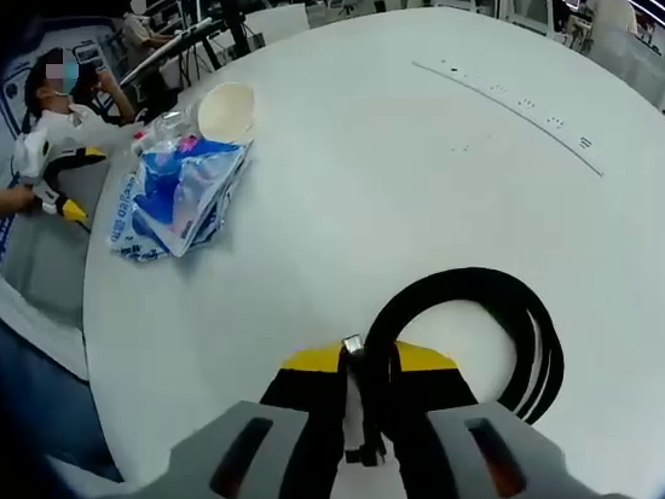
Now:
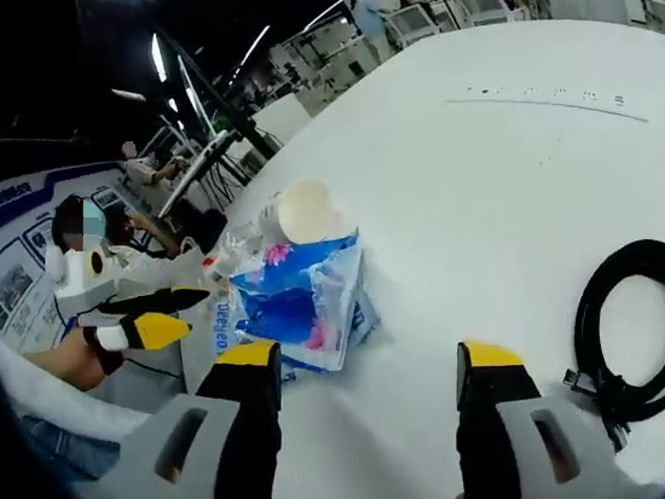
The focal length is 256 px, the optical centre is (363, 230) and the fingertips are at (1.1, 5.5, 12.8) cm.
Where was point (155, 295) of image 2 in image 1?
[75, 156]
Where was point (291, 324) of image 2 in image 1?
[167, 207]
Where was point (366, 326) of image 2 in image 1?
[213, 227]
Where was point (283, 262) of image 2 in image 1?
[187, 152]
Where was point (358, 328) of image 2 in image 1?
[208, 226]
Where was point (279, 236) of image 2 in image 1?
[197, 128]
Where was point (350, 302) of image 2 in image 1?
[210, 201]
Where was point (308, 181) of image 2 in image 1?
[240, 88]
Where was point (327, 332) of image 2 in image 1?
[181, 220]
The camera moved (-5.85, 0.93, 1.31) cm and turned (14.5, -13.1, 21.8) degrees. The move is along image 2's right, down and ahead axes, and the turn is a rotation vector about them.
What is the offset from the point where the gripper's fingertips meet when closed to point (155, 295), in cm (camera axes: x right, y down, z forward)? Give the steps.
Same point in image 1: (75, 156)
Lens distortion: too large to triangulate
Estimated depth ≈ 21.5 cm
Right of the camera ≈ -24.0 cm
Down from the camera ≈ 7.5 cm
Offset = (right, down, depth) - fingertips = (-24.0, 7.5, 21.5) - (1.1, 5.5, 12.8) = (-25.1, 2.0, 8.7) cm
Between the fingers? no
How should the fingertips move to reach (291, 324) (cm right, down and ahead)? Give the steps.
Same point in image 1: (167, 207)
Lens distortion: too large to triangulate
Estimated depth ≈ 18.9 cm
Right of the camera ≈ -5.7 cm
Down from the camera ≈ 7.5 cm
Offset = (right, down, depth) - fingertips = (-5.7, 7.5, 18.9) - (1.1, 5.5, 12.8) = (-6.8, 2.0, 6.1) cm
Between the fingers? no
